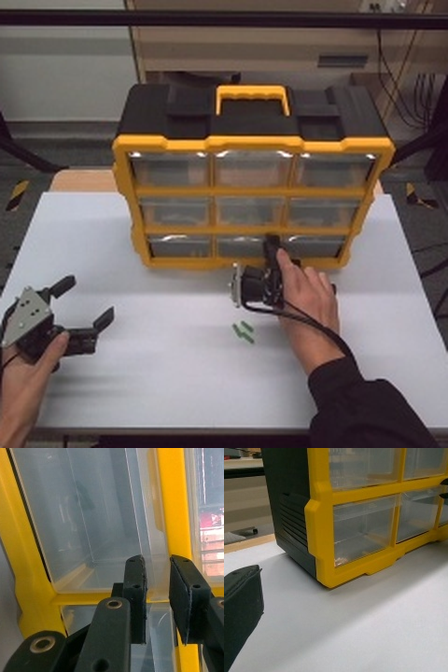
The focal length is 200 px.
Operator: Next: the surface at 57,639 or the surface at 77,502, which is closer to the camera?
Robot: Of the surface at 57,639 and the surface at 77,502, the one in front from the camera's view is the surface at 57,639.
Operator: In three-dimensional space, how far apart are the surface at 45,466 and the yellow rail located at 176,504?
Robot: Going straight from the surface at 45,466 to the yellow rail located at 176,504 covers 6.3 cm.
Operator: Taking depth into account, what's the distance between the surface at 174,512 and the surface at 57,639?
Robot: A straight line from the surface at 174,512 to the surface at 57,639 would be 6.2 cm long.
